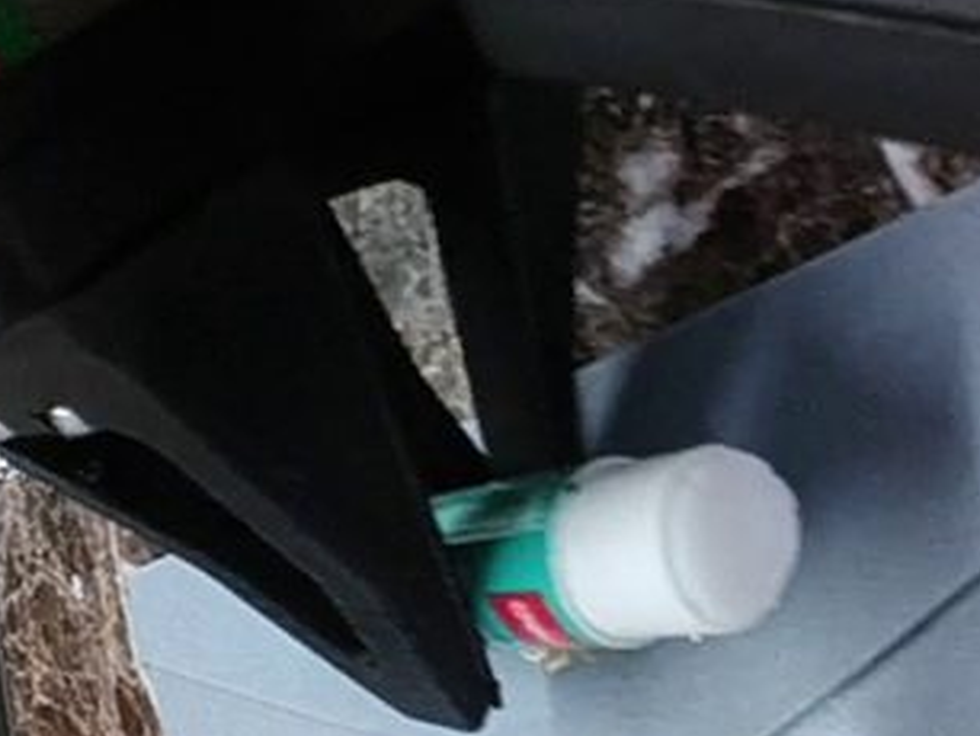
<question>What gripper opening do I need for the white cap seen at (680, 542) in centimeters? Reply in plain English.</question>
<answer>1.7 cm wide.</answer>
<question>camera to the white cap seen at (680, 542) distance pls
(Unit: centimeters) Reply in plain English.</question>
<answer>Roughly 9.5 cm.</answer>
<question>how long is the thing, the white cap seen at (680, 542)
(Unit: centimeters) Reply in plain English.</question>
<answer>It's 2.4 cm long.</answer>
